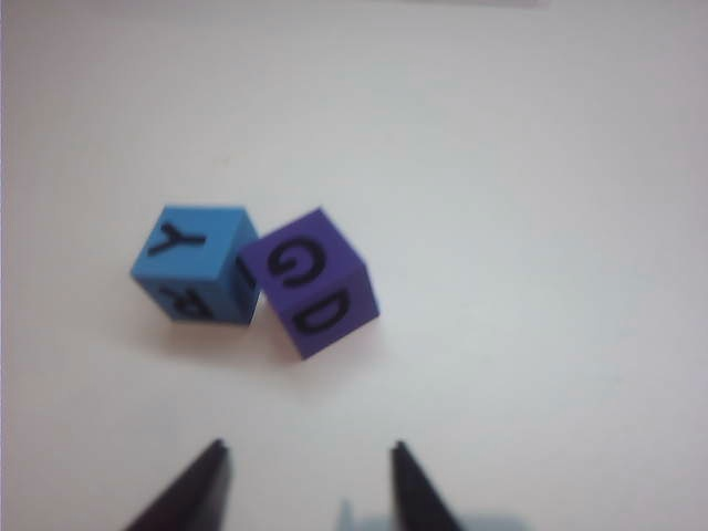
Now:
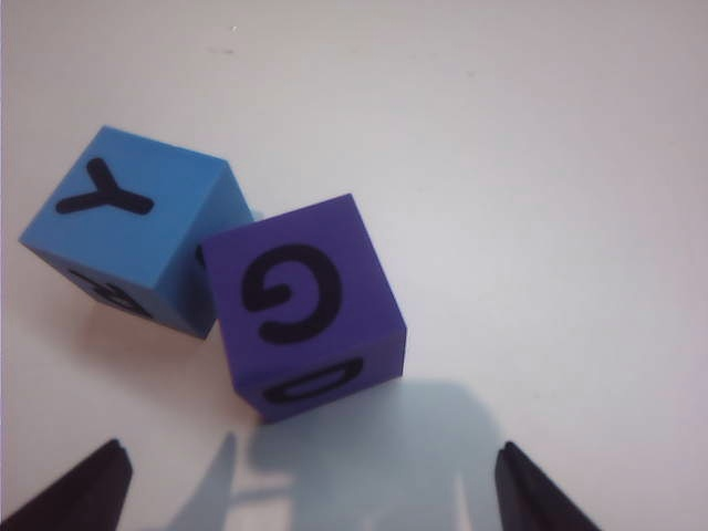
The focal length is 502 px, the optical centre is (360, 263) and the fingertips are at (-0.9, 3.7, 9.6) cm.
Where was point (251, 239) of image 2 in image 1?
[268, 242]
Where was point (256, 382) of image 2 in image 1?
[287, 312]
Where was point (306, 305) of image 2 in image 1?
[306, 265]
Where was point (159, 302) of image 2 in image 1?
[219, 293]
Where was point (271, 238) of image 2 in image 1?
[279, 238]
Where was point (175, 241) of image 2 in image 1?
[223, 253]
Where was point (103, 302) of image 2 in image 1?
[178, 319]
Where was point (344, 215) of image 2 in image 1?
[319, 217]
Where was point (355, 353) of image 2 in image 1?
[341, 284]
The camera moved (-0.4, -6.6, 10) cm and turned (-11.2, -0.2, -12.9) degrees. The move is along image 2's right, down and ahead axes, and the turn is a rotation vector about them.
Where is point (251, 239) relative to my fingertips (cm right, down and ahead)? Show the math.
In image 1: (268, 242)
Lens distortion: small
Without the rotation = (268, 242) rotated by (11.2, 0.2, 12.9) degrees = (285, 122)
Disparity in y = 122 - 239 = -117 px
Pixels from centre = 122 - 263 = -141 px
Depth = (focal length * move down - pixels from centre * move ahead) / disparity = (502 * (-6.6) - (-141) * 10) / (-117) = (-3313.2 - (-1410)) / (-117) = -1903.2 / (-117) = 16.3 cm
Right of the camera = (x - centre x) * depth / focal length = (251 - 360) * 16.3 / 502 = -3.5 cm
Down from the camera = (y - centre y) * depth / focal length = (239 - 263) * 16.3 / 502 = -0.8 cm
Offset = (right, down, depth) - fingertips = (-3.5, -0.8, 16.3) - (-0.9, 3.7, 9.6) = (-2.6, -4.5, 6.7) cm
If I closed now, would that point be between the fingertips? no
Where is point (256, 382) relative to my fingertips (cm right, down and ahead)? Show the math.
In image 1: (287, 312)
Lens distortion: small
Without the rotation = (287, 312) rotated by (11.2, 0.2, 12.9) degrees = (290, 197)
Disparity in y = 197 - 382 = -185 px
Pixels from centre = 197 - 263 = -66 px
Depth = (focal length * move down - pixels from centre * move ahead) / disparity = (502 * (-6.6) - (-66) * 10) / (-185) = (-3313.2 - (-660)) / (-185) = -2653.2 / (-185) = 14.3 cm
Right of the camera = (x - centre x) * depth / focal length = (256 - 360) * 14.3 / 502 = -3.0 cm
Down from the camera = (y - centre y) * depth / focal length = (382 - 263) * 14.3 / 502 = 3.4 cm
Offset = (right, down, depth) - fingertips = (-3.0, 3.4, 14.3) - (-0.9, 3.7, 9.6) = (-2.1, -0.3, 4.7) cm
If I closed now, would that point be between the fingertips? no
